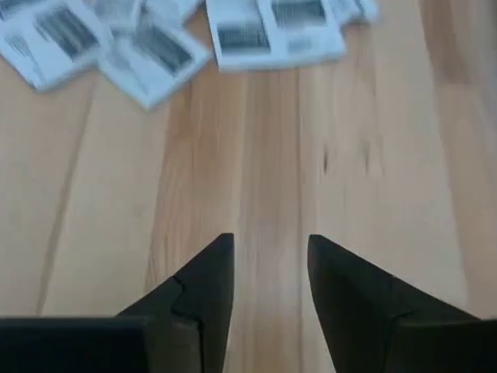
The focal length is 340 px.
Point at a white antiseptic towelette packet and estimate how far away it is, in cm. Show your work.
Position in the image: (52, 41)
Opposite edges: (9, 63), (97, 19)
Size in pixels = √((97 - 9)² + (63 - 19)²) = 98 px
True size ≈ 5.6 cm
Depth = focal length × true size / size in pixels = 340 × 5.6 / 98 = 19.4 cm
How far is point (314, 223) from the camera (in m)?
0.188
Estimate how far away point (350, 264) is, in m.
0.082
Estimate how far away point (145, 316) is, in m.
0.058
